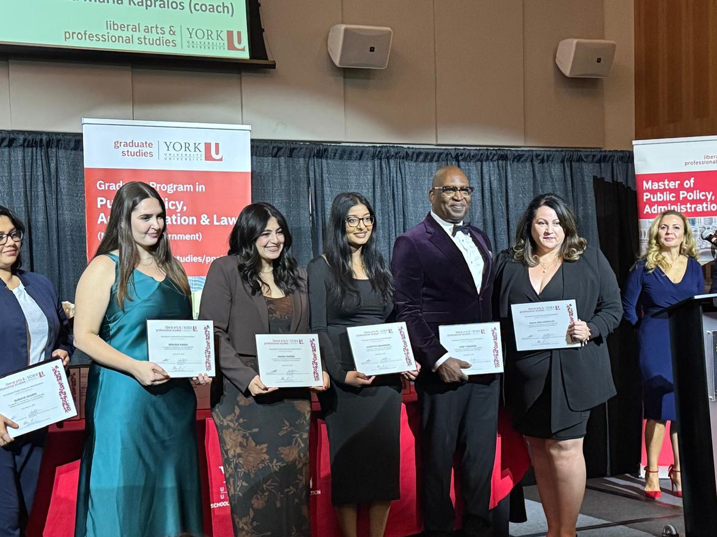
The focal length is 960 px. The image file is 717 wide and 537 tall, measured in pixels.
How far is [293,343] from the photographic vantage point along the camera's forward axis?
3357 millimetres

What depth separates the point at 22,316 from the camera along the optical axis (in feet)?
10.1

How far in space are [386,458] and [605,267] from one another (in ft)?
3.94

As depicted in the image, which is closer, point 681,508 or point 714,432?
point 714,432

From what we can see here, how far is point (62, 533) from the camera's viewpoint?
329 cm

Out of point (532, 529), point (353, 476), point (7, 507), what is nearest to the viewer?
point (7, 507)

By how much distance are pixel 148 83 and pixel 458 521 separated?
3.24 m

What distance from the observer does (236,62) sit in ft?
19.3

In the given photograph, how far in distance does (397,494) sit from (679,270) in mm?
2459

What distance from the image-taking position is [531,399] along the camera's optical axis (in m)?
3.80

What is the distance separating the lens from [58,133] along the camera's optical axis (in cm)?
538

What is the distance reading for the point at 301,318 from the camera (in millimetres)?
3479

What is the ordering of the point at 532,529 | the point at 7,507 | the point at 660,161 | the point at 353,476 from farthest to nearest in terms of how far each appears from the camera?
1. the point at 660,161
2. the point at 532,529
3. the point at 353,476
4. the point at 7,507

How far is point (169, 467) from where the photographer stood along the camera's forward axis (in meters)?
3.22

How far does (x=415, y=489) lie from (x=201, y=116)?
290 cm

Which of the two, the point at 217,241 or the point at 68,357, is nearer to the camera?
the point at 68,357

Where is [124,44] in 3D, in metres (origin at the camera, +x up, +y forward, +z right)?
(1.29, 5.59, -1.35)

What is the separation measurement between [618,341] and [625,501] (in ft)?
5.05

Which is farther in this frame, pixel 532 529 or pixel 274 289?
pixel 532 529

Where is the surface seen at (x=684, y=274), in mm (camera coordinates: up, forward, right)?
(-34, 5255, 1780)

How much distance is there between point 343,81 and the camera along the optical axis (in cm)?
626

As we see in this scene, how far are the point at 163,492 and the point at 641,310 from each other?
3156 mm

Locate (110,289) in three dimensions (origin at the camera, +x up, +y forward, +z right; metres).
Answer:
(-0.07, 3.17, -0.81)
